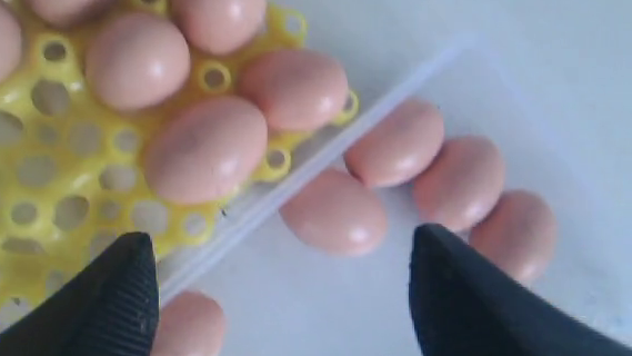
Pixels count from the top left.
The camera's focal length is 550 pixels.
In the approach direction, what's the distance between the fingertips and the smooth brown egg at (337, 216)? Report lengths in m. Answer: 0.124m
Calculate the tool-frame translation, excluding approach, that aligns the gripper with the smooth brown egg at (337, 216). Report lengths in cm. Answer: right: 2.9cm; down: 6.1cm
